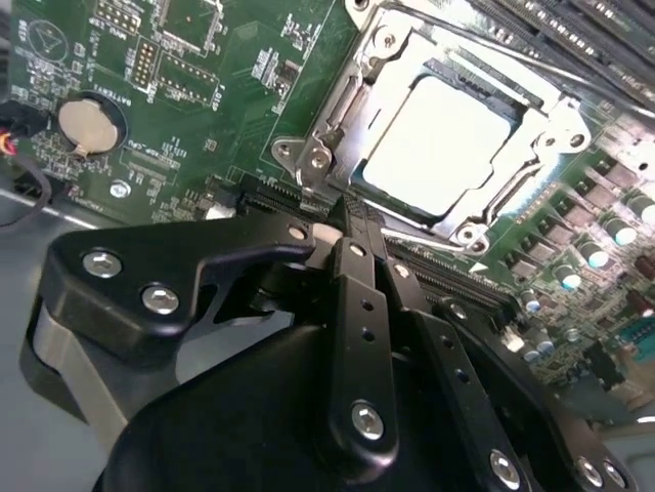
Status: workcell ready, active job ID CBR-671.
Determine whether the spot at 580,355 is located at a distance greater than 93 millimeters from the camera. yes
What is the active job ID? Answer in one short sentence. The active job ID is CBR-671.
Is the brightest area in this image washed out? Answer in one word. Yes
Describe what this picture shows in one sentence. A black robotic gripper reaches over a green motherboard with a processor in its metal-framed socket and a coin battery nearby.
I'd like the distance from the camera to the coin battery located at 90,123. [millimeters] Its depth is about 142 millimeters.
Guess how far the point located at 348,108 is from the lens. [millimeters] Roughly 139 millimeters.
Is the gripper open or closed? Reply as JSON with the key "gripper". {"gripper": "closed"}
